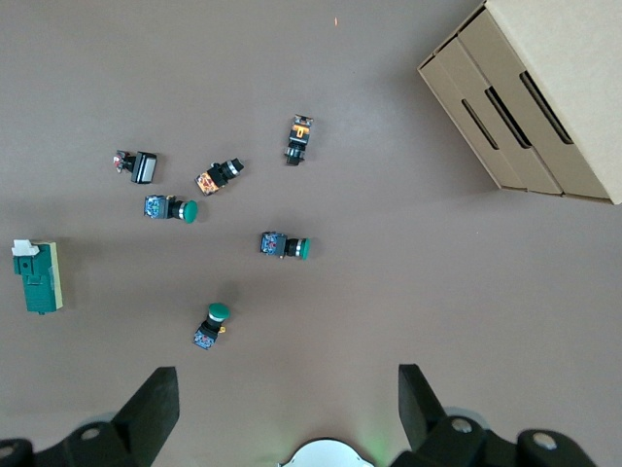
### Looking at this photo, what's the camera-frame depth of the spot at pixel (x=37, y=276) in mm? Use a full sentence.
The spot at pixel (x=37, y=276) has a depth from the camera of 628 mm.

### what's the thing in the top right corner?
a beige drawer unit with dark handle slots

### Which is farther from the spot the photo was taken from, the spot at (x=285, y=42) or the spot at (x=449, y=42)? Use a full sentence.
Of the spot at (x=285, y=42) and the spot at (x=449, y=42), the one sitting further away is the spot at (x=285, y=42).

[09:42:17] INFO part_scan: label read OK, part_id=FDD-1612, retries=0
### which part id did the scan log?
FDD-1612

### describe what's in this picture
A robot gripper's black fingers are over a plain grey surface with several small component-like parts scattered on it, a green block-shaped part at the left, and a beige drawer unit at the top right.

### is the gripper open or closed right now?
open

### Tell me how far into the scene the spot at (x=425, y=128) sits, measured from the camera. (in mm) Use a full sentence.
The estimated depth of the spot at (x=425, y=128) from the camera is 612 mm.

